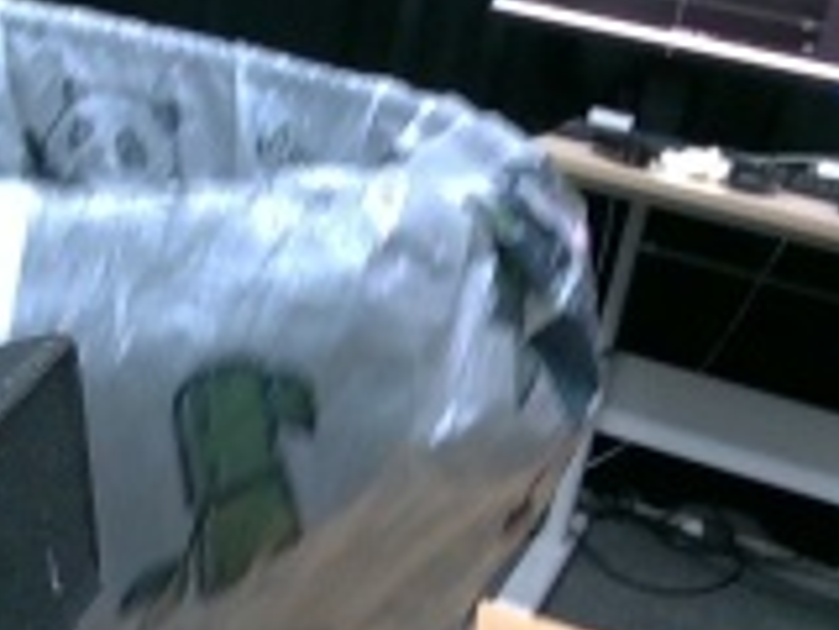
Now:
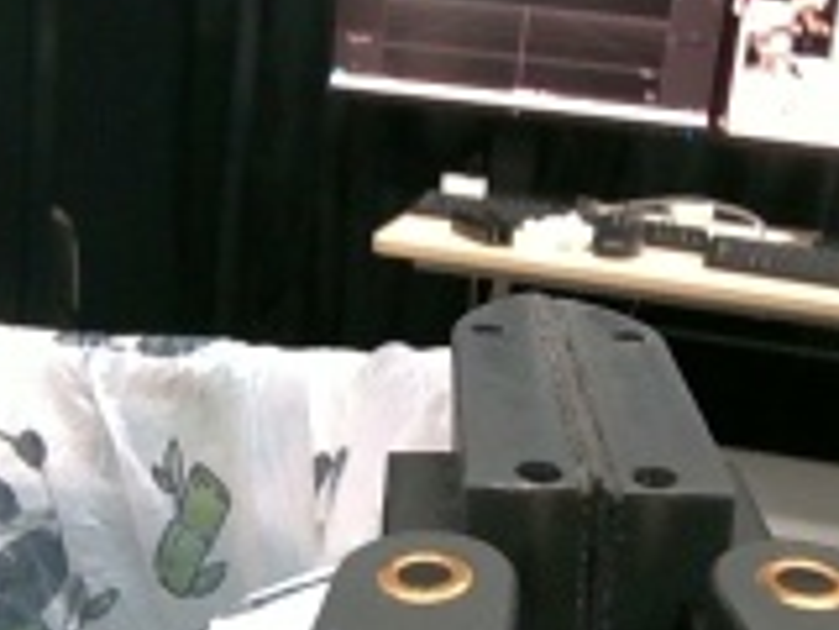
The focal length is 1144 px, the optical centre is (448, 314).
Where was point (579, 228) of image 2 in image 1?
[717, 163]
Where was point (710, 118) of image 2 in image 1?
out of view
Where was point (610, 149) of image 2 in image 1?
[764, 100]
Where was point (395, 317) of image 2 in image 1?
hidden
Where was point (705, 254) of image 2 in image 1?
out of view
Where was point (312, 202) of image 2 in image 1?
hidden
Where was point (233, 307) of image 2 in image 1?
hidden
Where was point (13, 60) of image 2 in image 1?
out of view
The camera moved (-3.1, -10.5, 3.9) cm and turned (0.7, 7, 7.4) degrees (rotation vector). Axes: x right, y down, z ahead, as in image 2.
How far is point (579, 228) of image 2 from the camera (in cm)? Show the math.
Same point in image 1: (717, 163)
Lens distortion: small
With the camera's turn undone = (717, 163) rotated by (-0.7, -7, -7.4) degrees = (553, 156)
Parallax in y = 156 − 228 = -72 px
Pixels from centre = 156 − 314 = -158 px
Depth = (focal length × move down − pixels from centre × move ahead) / parallax = (1144 × (-10.5) − (-158) × 3.9) / (-72) = (-12012 − (-616.2)) / (-72) = -11395.8 / (-72) = 158.3 cm
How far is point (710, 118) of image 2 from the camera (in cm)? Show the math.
Same point in image 1: out of view, so can't triangulate
Depth by eye ≈ 176.1 cm
